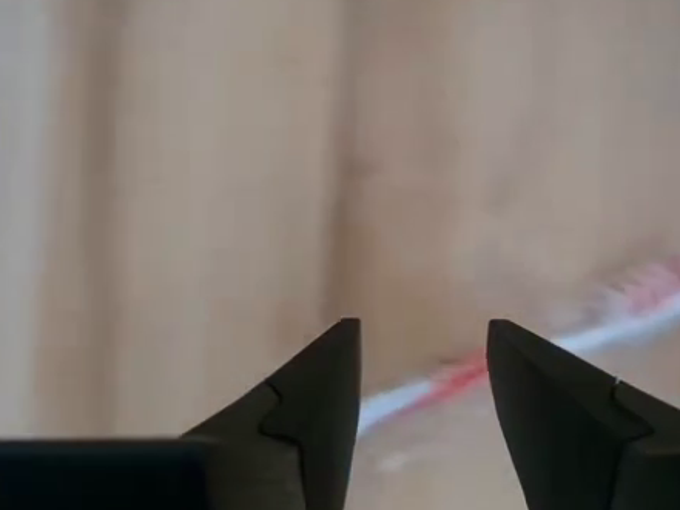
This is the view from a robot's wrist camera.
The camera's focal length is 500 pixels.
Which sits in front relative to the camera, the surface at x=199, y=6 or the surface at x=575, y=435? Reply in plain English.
The surface at x=575, y=435, I think.
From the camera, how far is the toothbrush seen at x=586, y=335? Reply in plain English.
It's roughly 16.8 cm from the lens.
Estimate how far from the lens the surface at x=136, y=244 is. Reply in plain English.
Close to 17.1 cm.
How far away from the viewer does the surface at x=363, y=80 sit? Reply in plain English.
Close to 17.1 cm.
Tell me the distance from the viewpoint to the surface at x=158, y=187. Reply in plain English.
Somewhere near 17.1 cm.
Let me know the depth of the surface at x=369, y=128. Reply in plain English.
About 17.1 cm from the camera.
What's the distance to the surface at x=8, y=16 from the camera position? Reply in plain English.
It's roughly 17.1 cm from the lens.
